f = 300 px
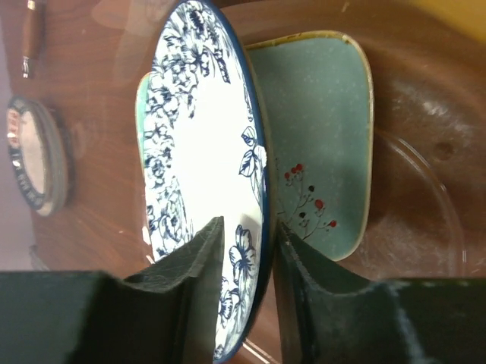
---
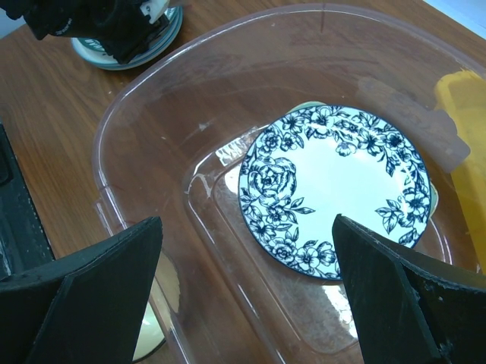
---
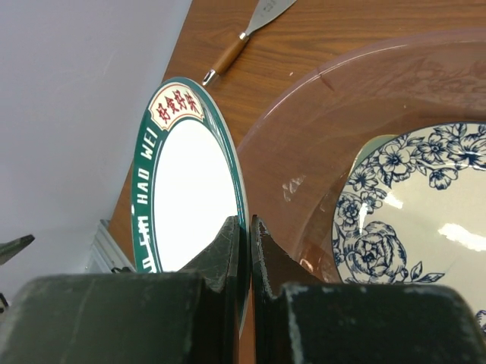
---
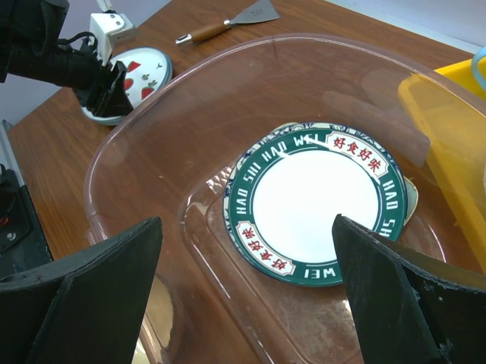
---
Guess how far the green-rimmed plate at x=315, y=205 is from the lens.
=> The camera is 36.1 centimeters from the green-rimmed plate at x=315, y=205.
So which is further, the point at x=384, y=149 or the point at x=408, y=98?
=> the point at x=384, y=149
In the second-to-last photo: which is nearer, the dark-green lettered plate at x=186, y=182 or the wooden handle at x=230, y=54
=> the dark-green lettered plate
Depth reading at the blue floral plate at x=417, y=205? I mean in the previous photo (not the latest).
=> That's 29.9 centimeters.
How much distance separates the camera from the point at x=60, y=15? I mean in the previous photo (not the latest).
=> 58.9 centimeters or so.
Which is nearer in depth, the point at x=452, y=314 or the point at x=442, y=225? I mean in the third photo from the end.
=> Pretty sure it's the point at x=452, y=314.
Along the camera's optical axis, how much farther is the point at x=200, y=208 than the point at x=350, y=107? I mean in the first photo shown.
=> It's 4.3 centimeters deeper.
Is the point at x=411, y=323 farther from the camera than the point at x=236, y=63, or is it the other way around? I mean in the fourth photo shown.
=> The point at x=236, y=63 is the more distant one.
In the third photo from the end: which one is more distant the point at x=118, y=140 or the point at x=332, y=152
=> The point at x=332, y=152 is farther.
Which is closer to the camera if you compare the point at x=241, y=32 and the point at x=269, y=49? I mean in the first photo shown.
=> The point at x=269, y=49 is in front.
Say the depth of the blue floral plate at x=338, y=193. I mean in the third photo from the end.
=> That's 35.5 centimeters.
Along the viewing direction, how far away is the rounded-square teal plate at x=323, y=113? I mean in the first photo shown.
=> About 17.8 centimeters.
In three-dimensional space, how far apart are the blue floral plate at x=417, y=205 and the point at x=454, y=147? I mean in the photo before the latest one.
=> 6.4 centimeters or so.
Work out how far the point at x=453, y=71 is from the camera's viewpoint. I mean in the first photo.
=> Estimated at 14.6 centimeters.
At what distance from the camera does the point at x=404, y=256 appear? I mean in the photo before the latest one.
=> Close to 29.6 centimeters.
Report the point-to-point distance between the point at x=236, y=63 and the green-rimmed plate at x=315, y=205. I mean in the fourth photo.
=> It comes to 19.6 centimeters.
